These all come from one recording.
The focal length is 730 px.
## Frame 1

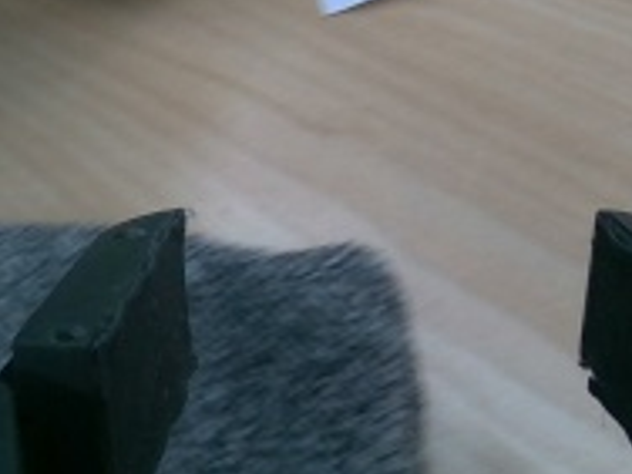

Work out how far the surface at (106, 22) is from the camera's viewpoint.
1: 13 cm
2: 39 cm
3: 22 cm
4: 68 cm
3
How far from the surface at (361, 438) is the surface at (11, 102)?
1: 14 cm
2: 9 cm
1
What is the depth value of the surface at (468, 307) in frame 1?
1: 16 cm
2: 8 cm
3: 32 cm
1
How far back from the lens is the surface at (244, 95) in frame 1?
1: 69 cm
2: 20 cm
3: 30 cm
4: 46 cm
2
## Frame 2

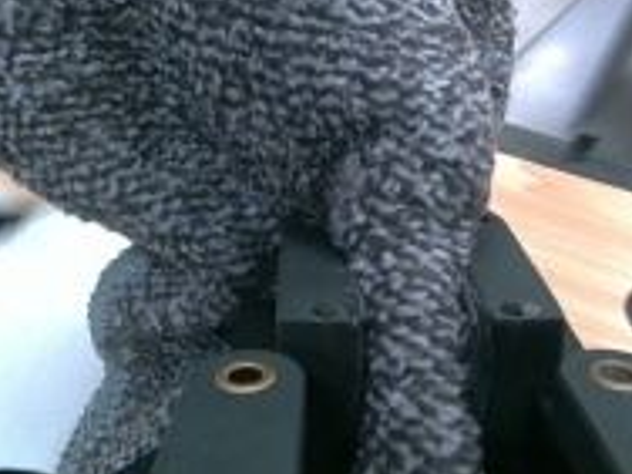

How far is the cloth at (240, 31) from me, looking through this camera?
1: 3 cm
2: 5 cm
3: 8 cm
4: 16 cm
3
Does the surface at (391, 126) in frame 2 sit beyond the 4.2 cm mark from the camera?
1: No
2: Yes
2
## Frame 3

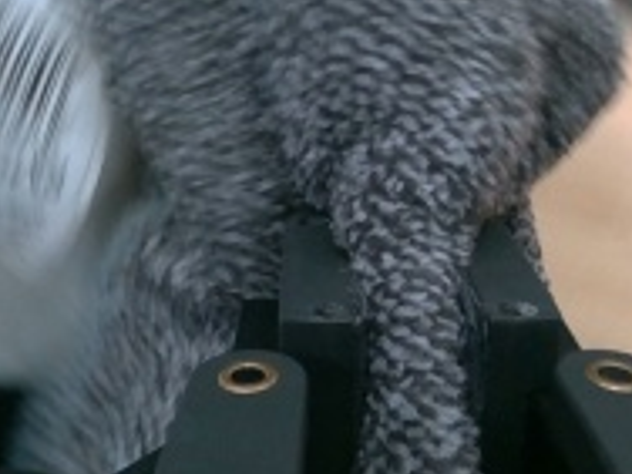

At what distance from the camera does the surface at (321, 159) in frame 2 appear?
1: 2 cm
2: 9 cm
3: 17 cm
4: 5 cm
2
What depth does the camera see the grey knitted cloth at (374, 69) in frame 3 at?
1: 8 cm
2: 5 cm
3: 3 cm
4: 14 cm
1
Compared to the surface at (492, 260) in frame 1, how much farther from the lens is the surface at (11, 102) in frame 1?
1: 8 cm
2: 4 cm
2
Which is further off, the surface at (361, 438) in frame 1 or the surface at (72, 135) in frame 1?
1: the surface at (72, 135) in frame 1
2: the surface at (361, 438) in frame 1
1
